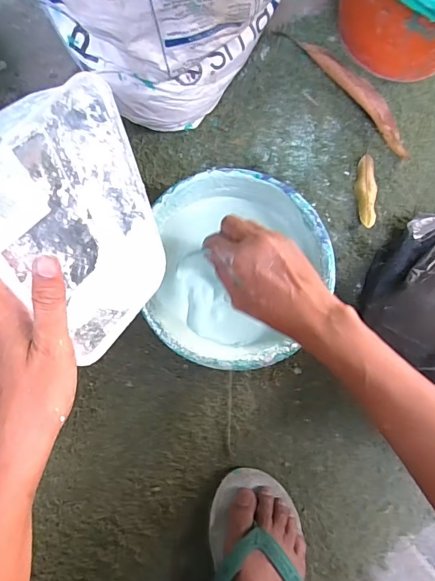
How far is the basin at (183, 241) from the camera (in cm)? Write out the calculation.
Edges: (235, 168), (235, 371)
Physical span ≈ 21.6 cm
Span in pixels = 371 - 168 = 203 px
Focal length ≈ 440 px
Depth = focal length * physical span / span in pixels = 440 * 21.6 / 203 = 46.8 cm
